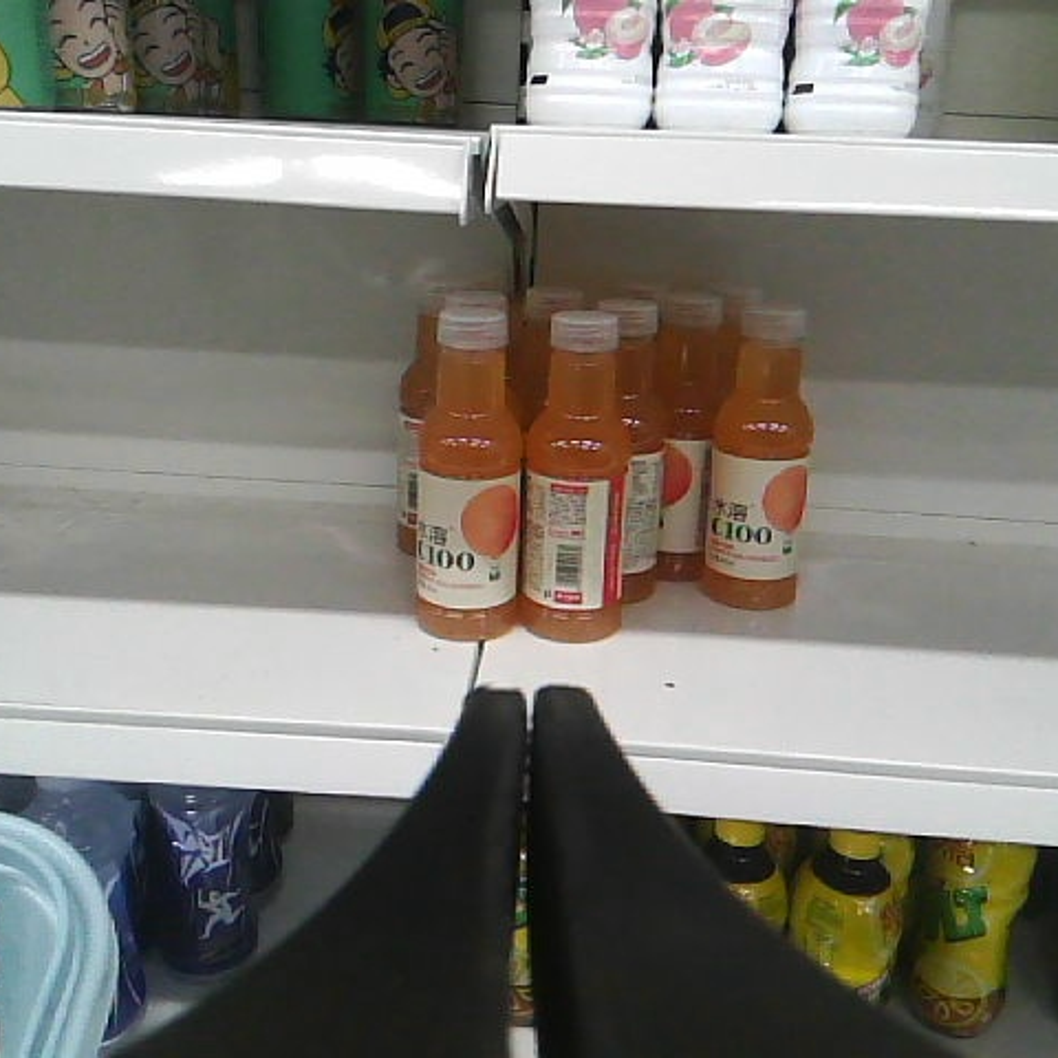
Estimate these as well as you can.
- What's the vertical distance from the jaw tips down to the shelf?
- The drop is 0.240m.
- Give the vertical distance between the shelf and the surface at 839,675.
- It's 0.000m up.
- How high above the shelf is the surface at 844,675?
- Its height is 0.000m.
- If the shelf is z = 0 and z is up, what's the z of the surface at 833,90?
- Its height is 0.320m.
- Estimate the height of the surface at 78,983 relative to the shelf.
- Its height is 0.075m.
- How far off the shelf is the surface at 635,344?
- It's 0.172m up.
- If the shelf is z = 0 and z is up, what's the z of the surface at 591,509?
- It's 0.087m up.
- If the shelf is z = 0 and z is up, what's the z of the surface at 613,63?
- It's 0.329m up.
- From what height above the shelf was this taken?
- It's 0.309m up.
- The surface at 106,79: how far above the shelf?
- It's 0.312m up.
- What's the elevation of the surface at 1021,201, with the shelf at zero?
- It's 0.279m up.
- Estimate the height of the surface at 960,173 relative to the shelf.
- Its height is 0.289m.
